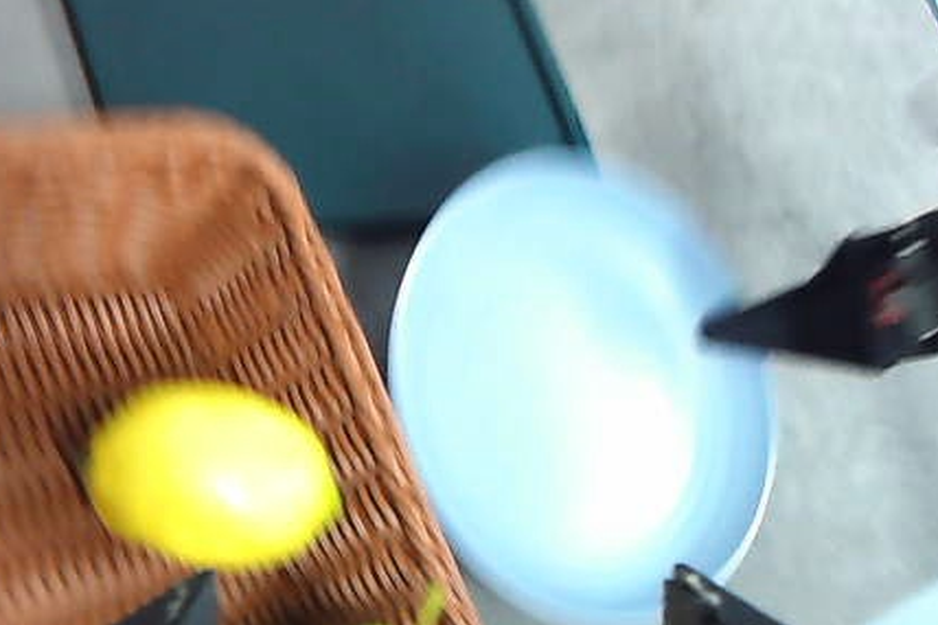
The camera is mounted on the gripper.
Hooking the lemon and towing it rightward across the picture would take it which way, away from the centre or toward the centre?
=> toward the centre
If I slice the image with a vertical cut through the gripper, which piece, left or right, would contain the lemon?
=> left
